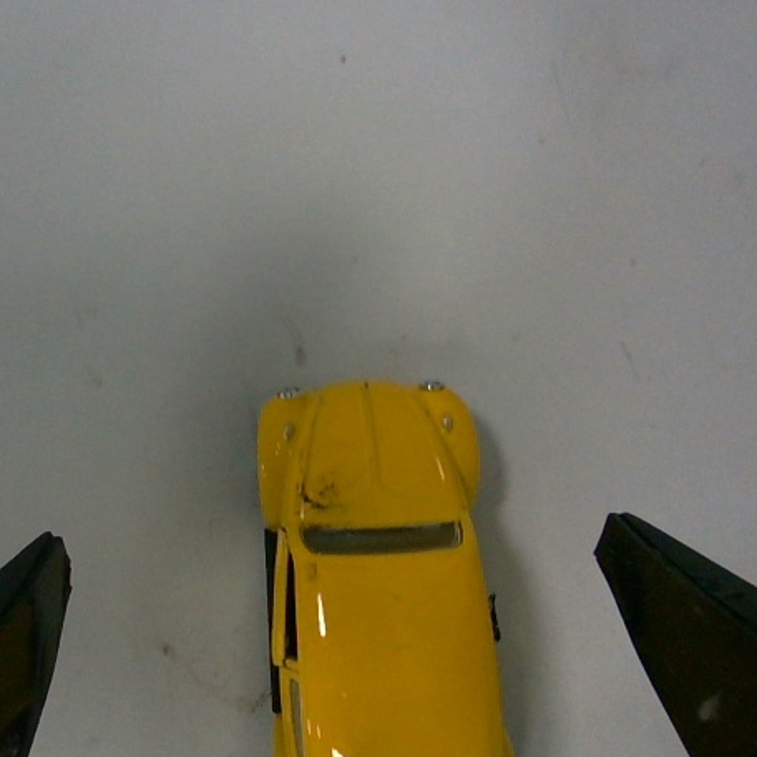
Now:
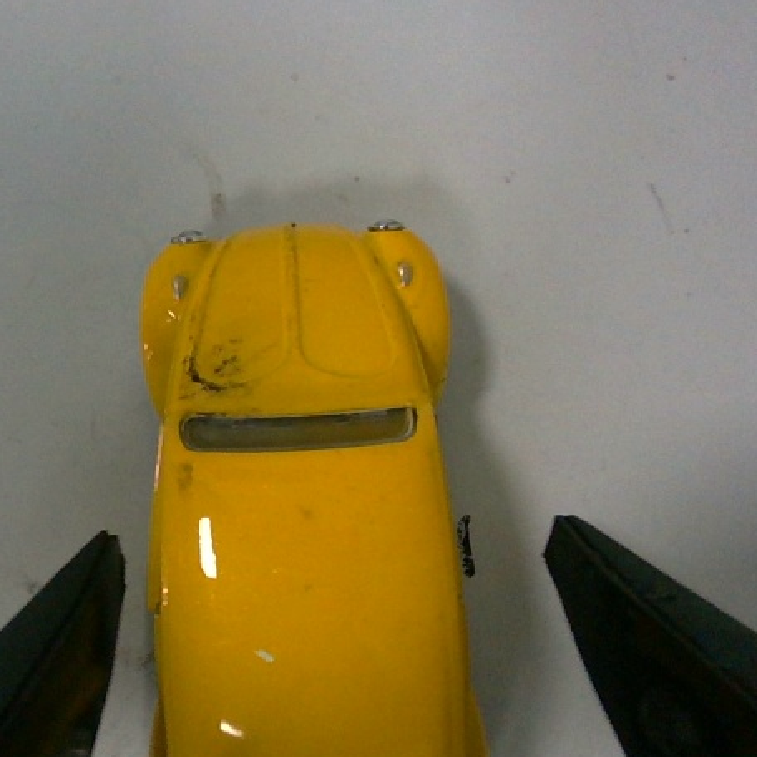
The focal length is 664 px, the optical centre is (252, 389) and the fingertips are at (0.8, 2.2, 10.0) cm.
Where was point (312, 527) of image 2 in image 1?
[399, 607]
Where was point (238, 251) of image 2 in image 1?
[329, 406]
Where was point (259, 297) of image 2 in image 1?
[348, 441]
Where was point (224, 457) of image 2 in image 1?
[337, 558]
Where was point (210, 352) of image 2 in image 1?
[315, 480]
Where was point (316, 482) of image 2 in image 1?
[399, 576]
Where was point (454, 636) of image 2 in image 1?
[493, 682]
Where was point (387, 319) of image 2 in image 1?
[437, 457]
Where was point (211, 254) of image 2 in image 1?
[310, 407]
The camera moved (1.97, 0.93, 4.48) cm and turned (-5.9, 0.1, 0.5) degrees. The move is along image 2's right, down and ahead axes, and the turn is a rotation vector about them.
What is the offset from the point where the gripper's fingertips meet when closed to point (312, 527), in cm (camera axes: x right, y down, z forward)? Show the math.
Match in image 1: (399, 607)
Lens distortion: small
Without the rotation = (399, 607) rotated by (5.9, -0.1, -0.5) degrees = (395, 532)
Shift in x = 395 - 312 = 83 px
Pixels from centre = 395 - 252 = 143 px
Depth = (focal length * move right - pixels from centre * move ahead) / shift = (664 * 1.97 - 143 * 4.48) / 83 = (1308.08 - 640.64) / 83 = 667.44 / 83 = 8.0 cm
Right of the camera = (x - centre x) * depth / focal length = (312 - 252) * 8.0 / 664 = 0.7 cm
Down from the camera = (y - centre y) * depth / focal length = (527 - 389) * 8.0 / 664 = 1.7 cm
Offset = (right, down, depth) - fingertips = (0.7, 1.7, 8.0) - (0.8, 2.2, 10.0) = (-0.1, -0.5, -2.0) cm
Between the fingers? maybe
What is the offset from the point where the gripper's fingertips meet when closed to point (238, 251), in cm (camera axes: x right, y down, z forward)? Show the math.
Match in image 1: (329, 406)
Lens distortion: small
Without the rotation = (329, 406) rotated by (5.9, -0.1, -0.5) degrees = (328, 337)
Shift in x = 328 - 238 = 90 px
Pixels from centre = 328 - 252 = 76 px
Depth = (focal length * move right - pixels from centre * move ahead) / shift = (664 * 1.97 - 76 * 4.48) / 90 = (1308.08 - 340.48) / 90 = 967.6 / 90 = 10.8 cm
Right of the camera = (x - centre x) * depth / focal length = (238 - 252) * 10.8 / 664 = -0.2 cm
Down from the camera = (y - centre y) * depth / focal length = (251 - 389) * 10.8 / 664 = -2.2 cm
Offset = (right, down, depth) - fingertips = (-0.2, -2.2, 10.8) - (0.8, 2.2, 10.0) = (-1.0, -4.4, 0.8) cm
Between the fingers? no
